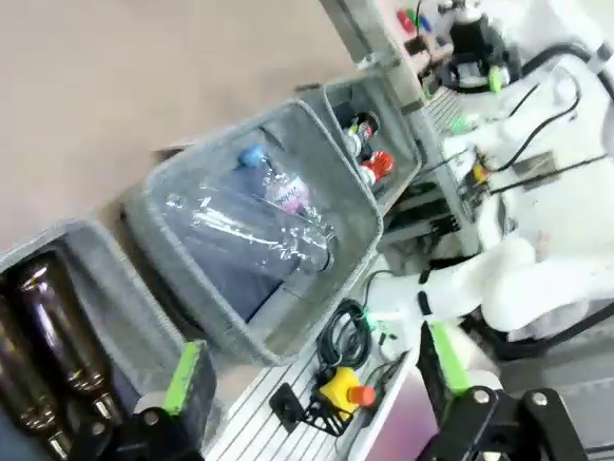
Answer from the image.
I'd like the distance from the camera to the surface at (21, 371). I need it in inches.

8.4in

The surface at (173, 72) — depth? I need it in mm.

455mm

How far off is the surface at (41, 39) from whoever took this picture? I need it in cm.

31.6cm

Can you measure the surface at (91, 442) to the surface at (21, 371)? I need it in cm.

21.1cm

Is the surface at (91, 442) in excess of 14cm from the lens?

No

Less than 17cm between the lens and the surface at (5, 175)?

No

